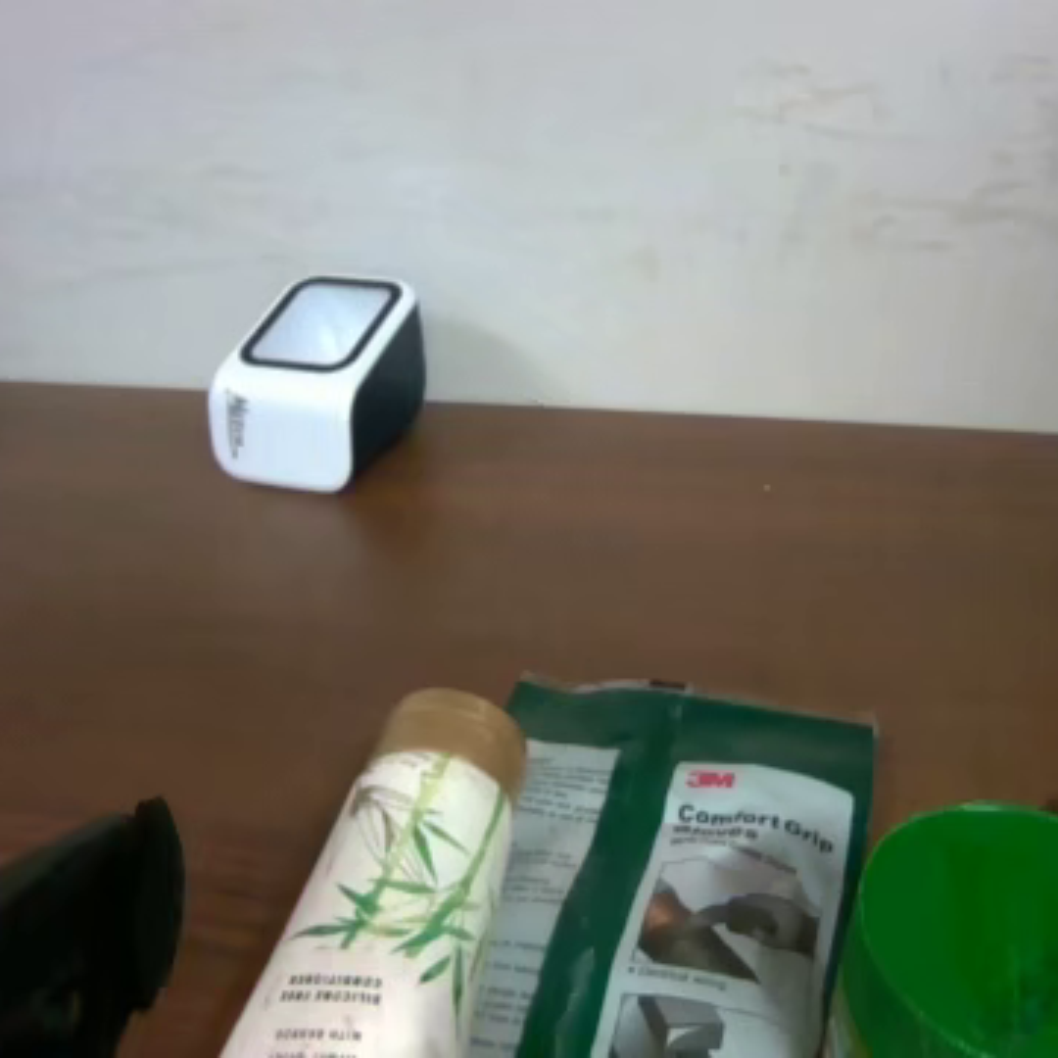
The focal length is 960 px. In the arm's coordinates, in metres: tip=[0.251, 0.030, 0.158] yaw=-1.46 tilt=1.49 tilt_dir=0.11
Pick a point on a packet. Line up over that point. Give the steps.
Packet: pixel (686, 850)
Spot straight below the gripper: below the image
Error right in the image ≈ 0.015 m
Error up in the image ≈ 0.140 m
Image right, in the arm's axes = (cos(yaw), sin(yaw)) = (cos(-1.46), sin(-1.46)) = (0.111, -0.994)
Image up, in the arm's axes = (-sin(yaw), cos(yaw)) = (0.994, 0.111)
Move = error right × image right + error up × image up = 0.015 × (0.111, -0.994) + 0.140 × (0.994, 0.111) = (0.141, 0.001) m
Target = tip + move = (0.251, 0.030) + (0.141, 0.001) = (0.392, 0.031) m
Distance to move = √(0.141² + 0.001²) = 0.141 m
Lined up before the move (within 0.02 m)? 0.141 ≥ 0.02, so no
